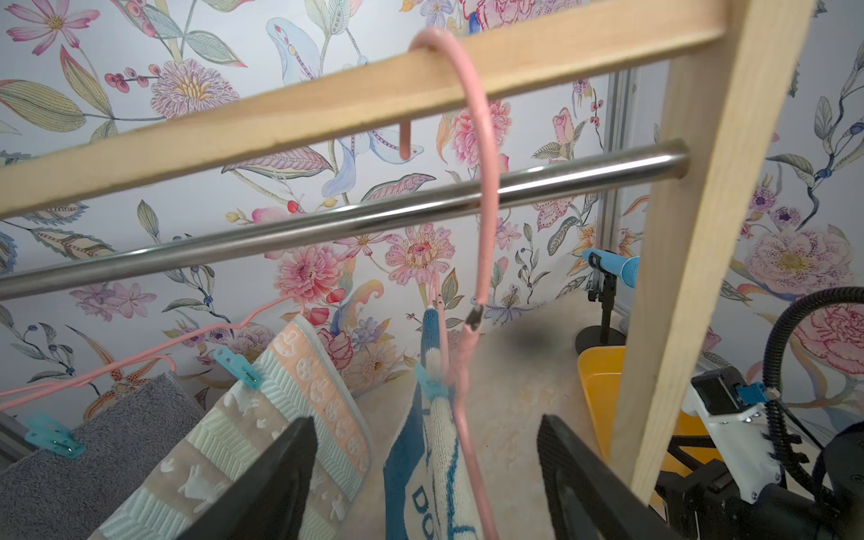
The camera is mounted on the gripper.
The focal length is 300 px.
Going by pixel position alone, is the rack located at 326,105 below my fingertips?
no
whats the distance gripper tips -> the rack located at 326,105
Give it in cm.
9.5 centimeters
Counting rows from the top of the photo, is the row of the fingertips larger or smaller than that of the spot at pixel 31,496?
smaller
